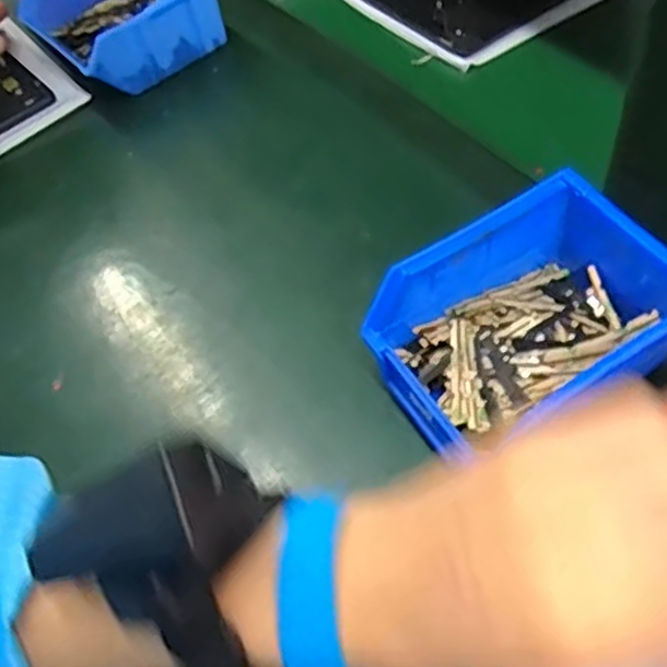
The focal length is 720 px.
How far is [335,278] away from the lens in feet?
1.50

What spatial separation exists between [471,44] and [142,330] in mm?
356

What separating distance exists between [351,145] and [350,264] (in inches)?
3.63

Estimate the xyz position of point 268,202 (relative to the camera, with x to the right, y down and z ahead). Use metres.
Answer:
(-0.044, -0.088, 0.483)

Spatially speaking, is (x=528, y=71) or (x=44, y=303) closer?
(x=44, y=303)

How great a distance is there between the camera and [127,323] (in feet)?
1.48

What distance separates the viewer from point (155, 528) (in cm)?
22.0

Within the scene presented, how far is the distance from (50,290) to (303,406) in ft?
0.65

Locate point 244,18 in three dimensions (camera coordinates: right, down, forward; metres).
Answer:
(-0.074, -0.262, 0.584)

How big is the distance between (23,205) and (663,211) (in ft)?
1.45

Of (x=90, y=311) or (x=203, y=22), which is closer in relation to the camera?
(x=90, y=311)

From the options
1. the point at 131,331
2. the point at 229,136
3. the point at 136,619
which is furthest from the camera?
the point at 229,136

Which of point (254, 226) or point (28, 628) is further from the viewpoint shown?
point (254, 226)

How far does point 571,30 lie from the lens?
0.58 metres

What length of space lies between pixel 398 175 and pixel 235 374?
178 mm

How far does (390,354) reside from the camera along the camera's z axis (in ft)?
1.24

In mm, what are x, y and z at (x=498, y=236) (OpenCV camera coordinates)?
(88, -52, 381)

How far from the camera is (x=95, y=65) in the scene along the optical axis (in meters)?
0.54

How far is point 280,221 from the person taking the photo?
0.47 m

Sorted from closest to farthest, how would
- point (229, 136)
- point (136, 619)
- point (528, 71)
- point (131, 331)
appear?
point (136, 619) < point (131, 331) < point (229, 136) < point (528, 71)

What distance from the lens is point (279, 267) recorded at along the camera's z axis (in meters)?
0.46

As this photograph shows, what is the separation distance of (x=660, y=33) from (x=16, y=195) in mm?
455

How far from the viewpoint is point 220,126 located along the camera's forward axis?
534 millimetres
